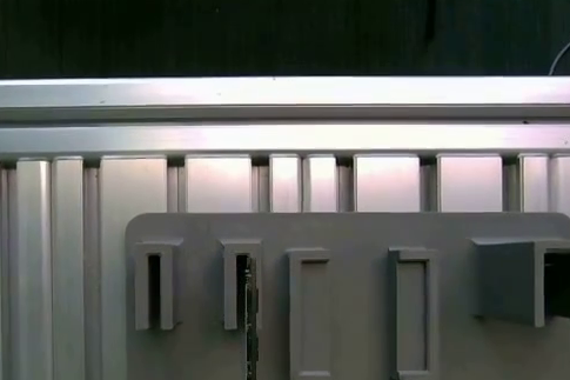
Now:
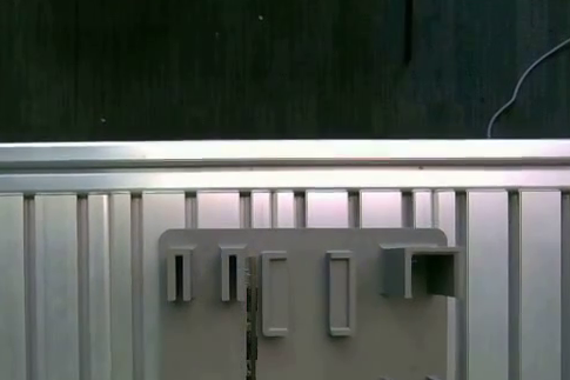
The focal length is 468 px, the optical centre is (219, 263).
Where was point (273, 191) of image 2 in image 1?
[303, 155]
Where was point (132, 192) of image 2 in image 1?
[85, 157]
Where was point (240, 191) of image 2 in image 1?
[252, 155]
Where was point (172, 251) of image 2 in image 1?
[143, 248]
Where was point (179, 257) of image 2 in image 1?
[154, 257]
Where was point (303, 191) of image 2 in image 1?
[351, 155]
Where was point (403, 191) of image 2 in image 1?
[505, 156]
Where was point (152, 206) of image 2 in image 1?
[116, 179]
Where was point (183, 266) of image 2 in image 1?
[162, 272]
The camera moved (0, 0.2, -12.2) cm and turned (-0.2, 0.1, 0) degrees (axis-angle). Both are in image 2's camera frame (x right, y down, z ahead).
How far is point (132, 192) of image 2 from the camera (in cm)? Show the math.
In image 1: (85, 157)
Lens distortion: small
Corrected for the turn = (85, 157) rotated by (0.2, -0.1, 0) degrees = (84, 155)
Disparity in x = 84 - 132 = -48 px
Pixels from centre = 84 - 219 = -135 px
Depth = (focal length × move right - pixels from centre × move ahead) / disparity = (468 × 0 - (-135) × (-12.2)) / (-48) = (0 - 1647) / (-48) = -1647 / (-48) = 34.3 cm
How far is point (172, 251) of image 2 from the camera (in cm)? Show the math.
In image 1: (143, 248)
Lens distortion: small
Corrected for the turn = (143, 248) rotated by (0.2, -0.1, 0) degrees = (142, 246)
Disparity in x = 142 - 172 = -30 px
Pixels from centre = 142 - 219 = -77 px
Depth = (focal length × move right - pixels from centre × move ahead) / disparity = (468 × 0 - (-77) × (-12.2)) / (-30) = (0 - 939.4) / (-30) = -939.4 / (-30) = 31.3 cm
